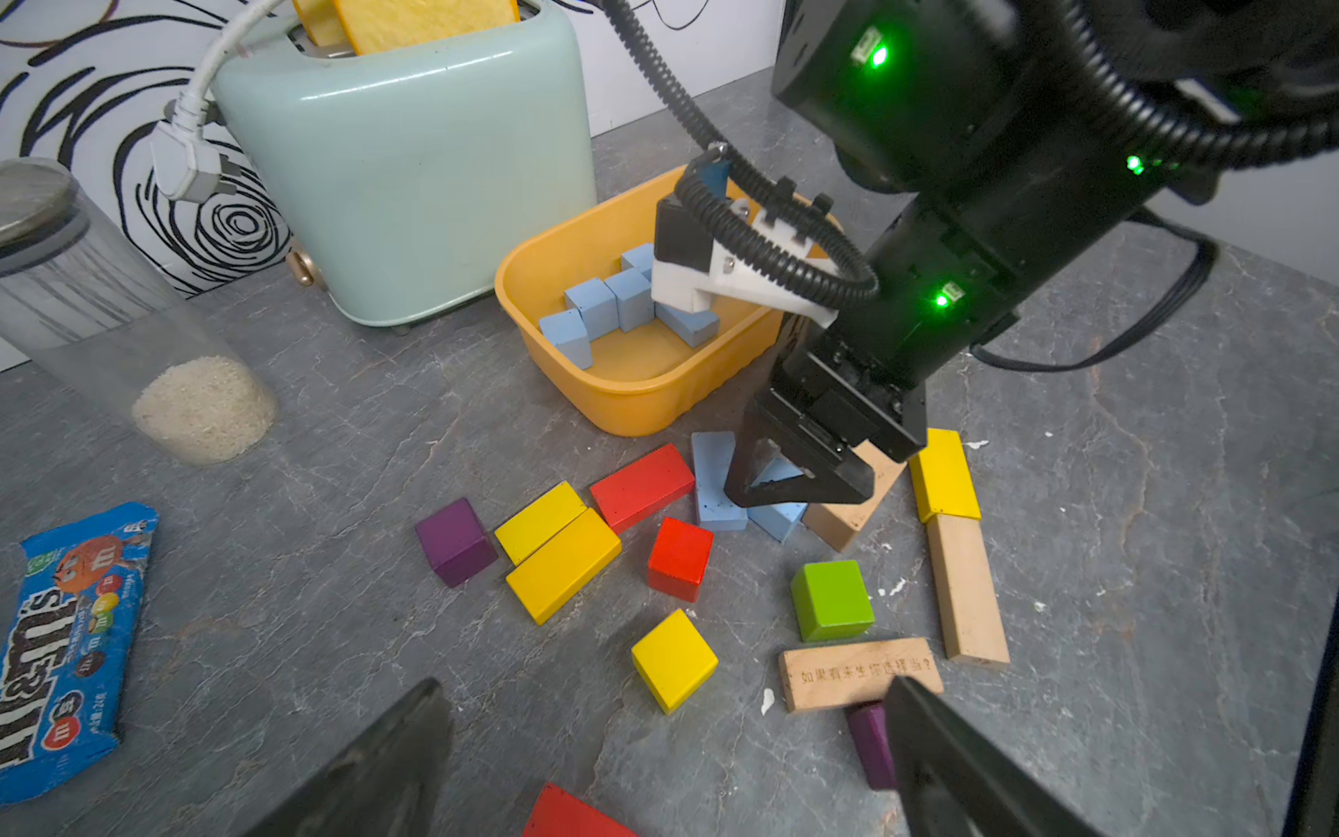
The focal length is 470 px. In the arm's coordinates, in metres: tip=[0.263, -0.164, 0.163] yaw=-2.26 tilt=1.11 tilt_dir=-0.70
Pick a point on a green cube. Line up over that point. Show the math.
Green cube: pixel (834, 612)
Where the gripper would land: (657, 749)
Gap right in the image ≈ 0.086 m
Gap up in the image ≈ 0.051 m
Image right, in the arm's axes = (cos(yaw), sin(yaw)) = (cos(-2.26), sin(-2.26)) = (-0.636, -0.772)
Image up, in the arm's axes = (-sin(yaw), cos(yaw)) = (0.772, -0.636)
Move = gap right × image right + gap up × image up = 0.086 × (-0.636, -0.772) + 0.051 × (0.772, -0.636) = (-0.015, -0.099) m
Target = tip + move = (0.263, -0.164) + (-0.015, -0.099) = (0.248, -0.263) m
Length of the move = √((-0.015)² + (-0.099)²) = 0.100 m
Lined up to begin with (within 0.02 m)? 0.100 ≥ 0.02, so no
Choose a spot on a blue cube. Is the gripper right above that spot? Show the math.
Blue cube: pixel (630, 286)
Where the gripper would land: (657, 749)
Gap right in the image ≈ -0.024 m
Gap up in the image ≈ 0.279 m
Image right, in the arm's axes = (cos(yaw), sin(yaw)) = (cos(-2.26), sin(-2.26)) = (-0.636, -0.772)
Image up, in the arm's axes = (-sin(yaw), cos(yaw)) = (0.772, -0.636)
Move = gap right × image right + gap up × image up = -0.024 × (-0.636, -0.772) + 0.279 × (0.772, -0.636) = (0.231, -0.159) m
Target = tip + move = (0.263, -0.164) + (0.231, -0.159) = (0.494, -0.323) m
Length of the move = √(0.231² + (-0.159)²) = 0.280 m
Lined up (within 0.02 m)? 0.280 ≥ 0.02, so no
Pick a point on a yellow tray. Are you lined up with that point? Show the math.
Yellow tray: pixel (639, 361)
Where the gripper would land: (657, 749)
Gap right in the image ≈ -0.017 m
Gap up in the image ≈ 0.234 m
Image right, in the arm's axes = (cos(yaw), sin(yaw)) = (cos(-2.26), sin(-2.26)) = (-0.636, -0.772)
Image up, in the arm's axes = (-sin(yaw), cos(yaw)) = (0.772, -0.636)
Move = gap right × image right + gap up × image up = -0.017 × (-0.636, -0.772) + 0.234 × (0.772, -0.636) = (0.191, -0.136) m
Target = tip + move = (0.263, -0.164) + (0.191, -0.136) = (0.454, -0.300) m
Length of the move = √(0.191² + (-0.136)²) = 0.234 m
Lined up (within 0.02 m)? 0.234 ≥ 0.02, so no
